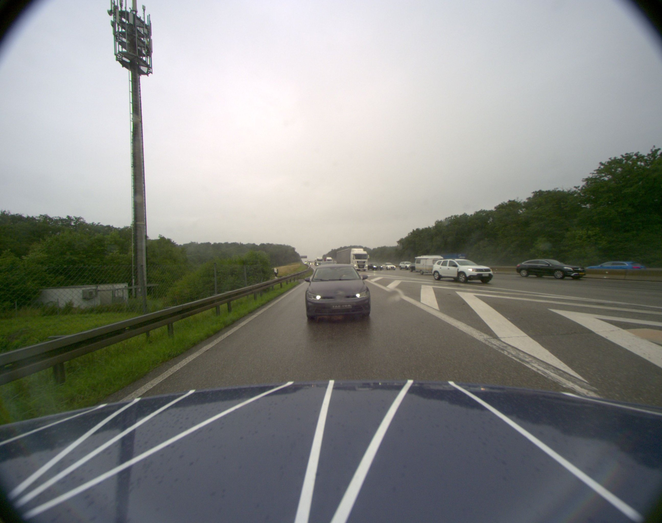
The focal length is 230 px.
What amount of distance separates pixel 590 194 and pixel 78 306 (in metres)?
92.3

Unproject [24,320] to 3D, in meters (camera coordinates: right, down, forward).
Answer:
(-27.90, 5.09, 21.04)

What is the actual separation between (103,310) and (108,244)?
1770 centimetres

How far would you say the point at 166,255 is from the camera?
54610 mm

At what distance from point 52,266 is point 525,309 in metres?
49.7

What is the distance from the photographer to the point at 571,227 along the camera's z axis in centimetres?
5582

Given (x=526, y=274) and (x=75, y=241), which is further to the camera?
(x=75, y=241)

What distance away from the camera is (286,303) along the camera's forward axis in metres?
9.84

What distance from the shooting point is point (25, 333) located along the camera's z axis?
18.3 m

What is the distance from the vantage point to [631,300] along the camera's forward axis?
8.51 m

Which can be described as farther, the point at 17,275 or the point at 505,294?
the point at 17,275

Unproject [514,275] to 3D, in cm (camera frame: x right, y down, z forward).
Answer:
(1829, 110, 2329)

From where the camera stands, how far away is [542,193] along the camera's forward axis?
262ft

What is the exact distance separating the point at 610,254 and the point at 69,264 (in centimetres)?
10166

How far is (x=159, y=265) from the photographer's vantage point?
167 feet

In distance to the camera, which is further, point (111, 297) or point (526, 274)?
point (111, 297)

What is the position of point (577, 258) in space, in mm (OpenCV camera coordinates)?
(61025, -1516, 57903)

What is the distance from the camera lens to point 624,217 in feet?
169

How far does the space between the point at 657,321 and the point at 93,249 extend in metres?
52.6

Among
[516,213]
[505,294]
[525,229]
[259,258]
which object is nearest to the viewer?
[505,294]

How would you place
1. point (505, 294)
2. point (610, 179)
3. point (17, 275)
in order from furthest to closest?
1. point (610, 179)
2. point (17, 275)
3. point (505, 294)

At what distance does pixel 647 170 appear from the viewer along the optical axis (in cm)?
4512

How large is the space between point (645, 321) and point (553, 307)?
5.77 feet
